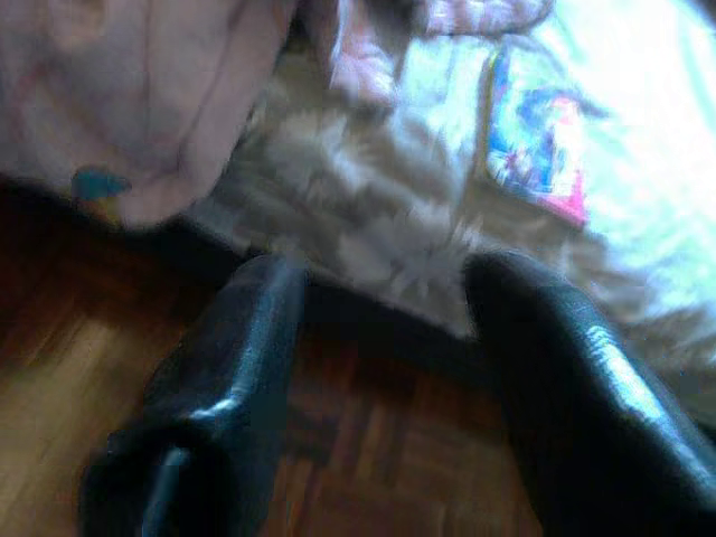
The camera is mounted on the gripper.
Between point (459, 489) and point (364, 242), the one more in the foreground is point (364, 242).
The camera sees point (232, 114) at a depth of 411mm.
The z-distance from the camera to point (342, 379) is 827mm.
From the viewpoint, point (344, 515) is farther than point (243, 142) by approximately 348mm.
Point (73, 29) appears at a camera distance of 330mm.
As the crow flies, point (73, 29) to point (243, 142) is 149mm.
